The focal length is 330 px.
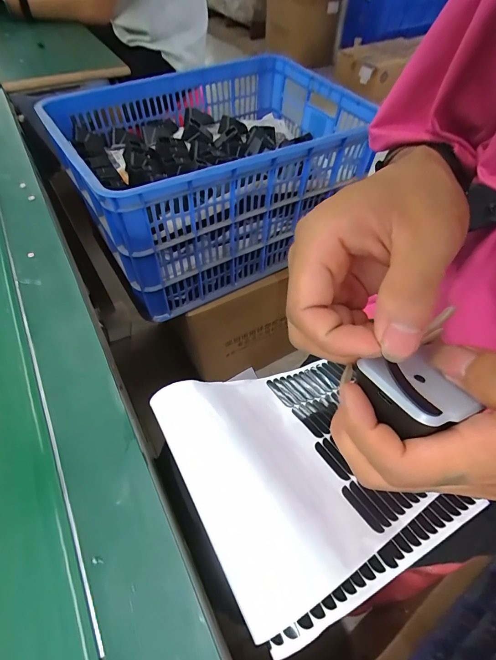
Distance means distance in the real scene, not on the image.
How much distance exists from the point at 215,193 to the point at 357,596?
1.825 feet

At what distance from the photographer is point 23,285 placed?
32.9cm

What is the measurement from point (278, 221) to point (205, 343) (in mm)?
340

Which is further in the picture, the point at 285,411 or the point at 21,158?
the point at 21,158

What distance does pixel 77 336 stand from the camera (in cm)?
31.2

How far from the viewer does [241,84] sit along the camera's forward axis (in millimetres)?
811

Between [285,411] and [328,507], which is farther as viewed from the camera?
[285,411]

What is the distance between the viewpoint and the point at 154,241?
574 millimetres

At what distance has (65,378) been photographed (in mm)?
287

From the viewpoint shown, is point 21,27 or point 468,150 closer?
point 468,150

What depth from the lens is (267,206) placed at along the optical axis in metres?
0.647

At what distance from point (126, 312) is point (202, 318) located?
56.3 cm

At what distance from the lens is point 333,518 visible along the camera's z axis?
22.4cm

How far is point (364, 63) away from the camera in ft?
6.648

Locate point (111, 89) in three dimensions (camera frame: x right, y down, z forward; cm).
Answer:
(-29.8, -52.5, 72.5)

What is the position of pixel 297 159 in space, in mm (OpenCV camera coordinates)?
(90, -308, 600)

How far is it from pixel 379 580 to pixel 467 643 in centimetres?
43.3

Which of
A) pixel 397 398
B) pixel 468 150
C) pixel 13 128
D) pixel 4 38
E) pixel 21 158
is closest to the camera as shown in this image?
pixel 397 398

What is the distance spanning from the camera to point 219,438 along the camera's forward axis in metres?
0.245

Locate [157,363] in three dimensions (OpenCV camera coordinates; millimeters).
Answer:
(-280, 104, 1029)

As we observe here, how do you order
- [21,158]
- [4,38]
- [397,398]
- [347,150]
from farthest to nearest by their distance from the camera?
1. [4,38]
2. [347,150]
3. [21,158]
4. [397,398]

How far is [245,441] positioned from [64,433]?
133mm

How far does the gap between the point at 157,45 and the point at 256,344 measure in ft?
3.445
